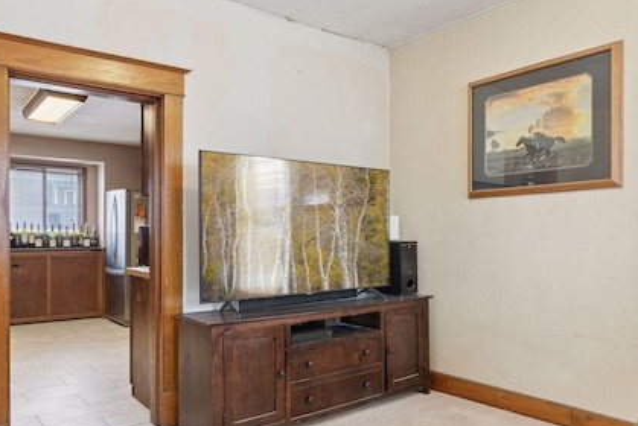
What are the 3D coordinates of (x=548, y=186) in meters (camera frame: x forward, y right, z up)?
(3.25, 1.45, 0.16)

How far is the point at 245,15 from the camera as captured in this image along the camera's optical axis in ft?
11.7

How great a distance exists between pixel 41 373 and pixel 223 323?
2658 millimetres

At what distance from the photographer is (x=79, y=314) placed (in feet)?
23.8

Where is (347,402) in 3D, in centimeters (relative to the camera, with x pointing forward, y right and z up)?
(322, 19, -122)

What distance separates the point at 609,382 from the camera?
9.50 ft

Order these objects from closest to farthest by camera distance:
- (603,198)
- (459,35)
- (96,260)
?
(603,198), (459,35), (96,260)

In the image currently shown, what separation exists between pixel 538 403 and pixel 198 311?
7.38 feet

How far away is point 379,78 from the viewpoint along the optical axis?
436 cm

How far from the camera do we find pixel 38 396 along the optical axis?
3.72 m

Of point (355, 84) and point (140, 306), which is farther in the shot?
point (355, 84)

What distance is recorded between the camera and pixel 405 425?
3097 mm

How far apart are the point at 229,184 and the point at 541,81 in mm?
2079

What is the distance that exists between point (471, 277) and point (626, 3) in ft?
6.21

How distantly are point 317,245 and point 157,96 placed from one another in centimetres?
136

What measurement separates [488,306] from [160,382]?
88.1 inches

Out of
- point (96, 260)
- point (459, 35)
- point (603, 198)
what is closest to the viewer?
point (603, 198)

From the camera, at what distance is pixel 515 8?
351 centimetres

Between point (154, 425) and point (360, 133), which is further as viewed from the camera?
point (360, 133)

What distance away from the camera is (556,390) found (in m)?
3.13

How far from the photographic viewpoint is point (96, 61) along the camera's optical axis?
2.96 meters

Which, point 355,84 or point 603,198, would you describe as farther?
point 355,84

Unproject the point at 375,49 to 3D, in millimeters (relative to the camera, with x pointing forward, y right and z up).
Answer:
(4335, 465, 1339)
